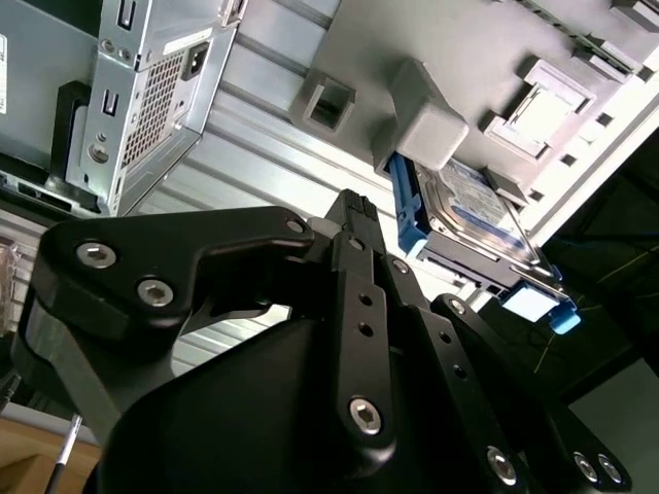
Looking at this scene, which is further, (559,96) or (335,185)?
(335,185)

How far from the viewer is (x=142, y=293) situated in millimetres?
70

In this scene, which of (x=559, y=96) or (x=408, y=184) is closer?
(x=408, y=184)

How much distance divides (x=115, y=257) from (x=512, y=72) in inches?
12.84

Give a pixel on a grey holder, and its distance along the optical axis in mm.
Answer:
(429,119), 198 mm

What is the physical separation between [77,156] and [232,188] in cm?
20.0

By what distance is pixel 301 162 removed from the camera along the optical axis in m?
0.370

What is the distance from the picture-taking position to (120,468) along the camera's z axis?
0.164 ft

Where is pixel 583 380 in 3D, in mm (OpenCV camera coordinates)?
(1064, 564, 1681)

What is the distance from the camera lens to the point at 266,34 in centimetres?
31.2

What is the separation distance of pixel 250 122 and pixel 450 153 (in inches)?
7.99

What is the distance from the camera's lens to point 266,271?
110 mm

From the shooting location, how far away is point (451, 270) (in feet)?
0.778

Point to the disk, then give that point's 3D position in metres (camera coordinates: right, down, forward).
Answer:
(480, 212), at (0.102, -0.022, 0.272)

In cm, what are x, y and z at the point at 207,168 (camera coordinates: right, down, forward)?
(-11.2, -7.2, 37.8)

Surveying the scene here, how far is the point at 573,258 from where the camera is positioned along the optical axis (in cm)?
136.1

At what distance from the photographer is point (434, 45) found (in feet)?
1.001

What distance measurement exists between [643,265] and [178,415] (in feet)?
5.557

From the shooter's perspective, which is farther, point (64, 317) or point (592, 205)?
point (592, 205)
